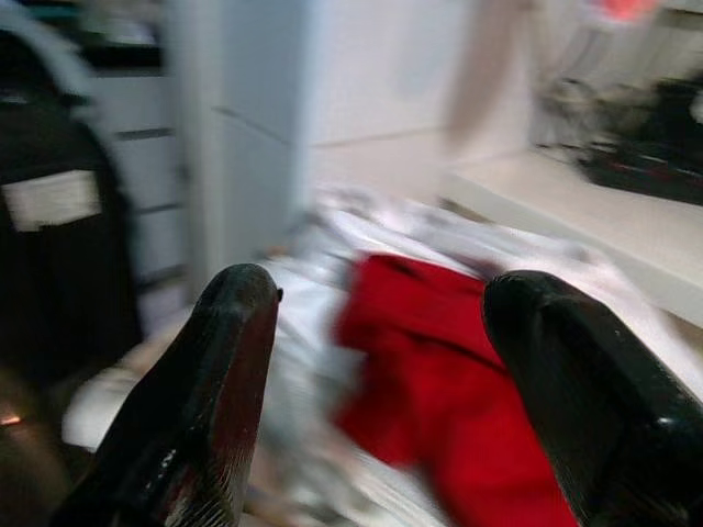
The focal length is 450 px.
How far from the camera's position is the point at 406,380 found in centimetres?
17.2

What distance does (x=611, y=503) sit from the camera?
6.4 cm

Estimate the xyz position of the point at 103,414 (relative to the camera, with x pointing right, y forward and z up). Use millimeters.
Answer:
(-107, 192, -68)

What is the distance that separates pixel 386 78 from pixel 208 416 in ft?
1.130

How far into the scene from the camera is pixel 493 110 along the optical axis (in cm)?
47.3

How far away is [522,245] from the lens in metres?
0.263

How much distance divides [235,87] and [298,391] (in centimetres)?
28.2

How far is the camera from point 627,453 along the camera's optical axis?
0.059 metres

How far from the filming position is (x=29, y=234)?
42.7cm

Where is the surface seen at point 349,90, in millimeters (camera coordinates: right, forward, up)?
(0, 339, 128)

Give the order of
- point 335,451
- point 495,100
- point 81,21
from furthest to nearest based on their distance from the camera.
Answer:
point 81,21 → point 495,100 → point 335,451

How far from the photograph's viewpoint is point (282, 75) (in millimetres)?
330

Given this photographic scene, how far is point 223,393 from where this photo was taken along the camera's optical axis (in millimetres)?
62

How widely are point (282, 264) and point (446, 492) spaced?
14.7 cm

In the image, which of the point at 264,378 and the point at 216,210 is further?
the point at 216,210

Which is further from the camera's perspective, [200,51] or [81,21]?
[81,21]

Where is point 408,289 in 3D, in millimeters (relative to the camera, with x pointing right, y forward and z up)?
(29, 222, -15)

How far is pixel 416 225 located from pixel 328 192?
0.208ft

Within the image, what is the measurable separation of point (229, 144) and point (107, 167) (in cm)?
14.3

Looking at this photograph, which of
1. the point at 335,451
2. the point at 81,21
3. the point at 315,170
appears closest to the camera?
the point at 335,451

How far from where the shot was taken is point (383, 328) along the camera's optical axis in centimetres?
19.9

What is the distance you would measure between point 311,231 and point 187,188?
24.7 cm
